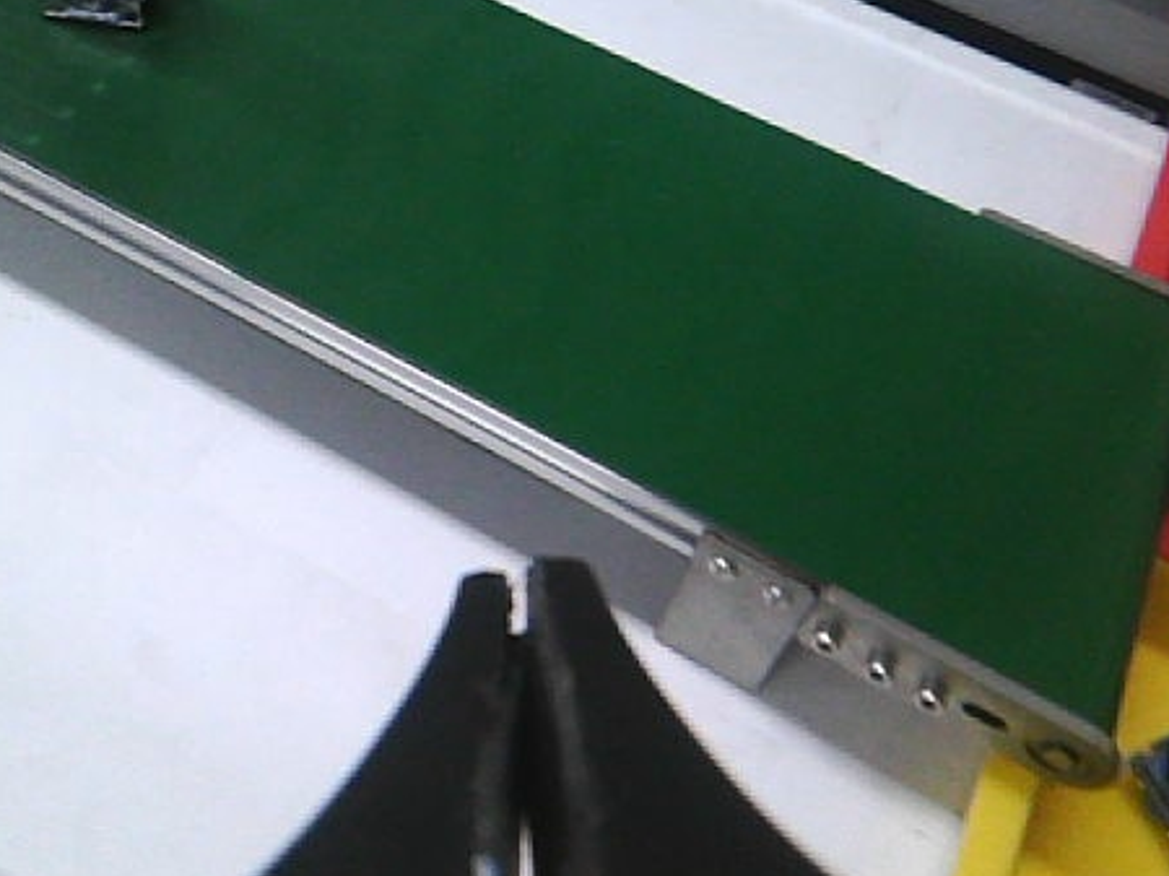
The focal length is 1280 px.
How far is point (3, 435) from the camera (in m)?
0.411
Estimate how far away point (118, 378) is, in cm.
42.8
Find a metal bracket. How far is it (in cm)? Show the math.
Position in the image: (739, 609)
Opposite edges: (682, 581), (789, 644)
Apparent size = √((789 − 682)² + (644 − 581)²) = 124 px
True size ≈ 3.4 cm
Depth = focal length × true size / apparent size = 1280 × 3.4 / 124 = 35.1 cm
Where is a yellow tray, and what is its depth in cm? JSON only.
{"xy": [1094, 866], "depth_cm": 36.2}
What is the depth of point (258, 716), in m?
0.365
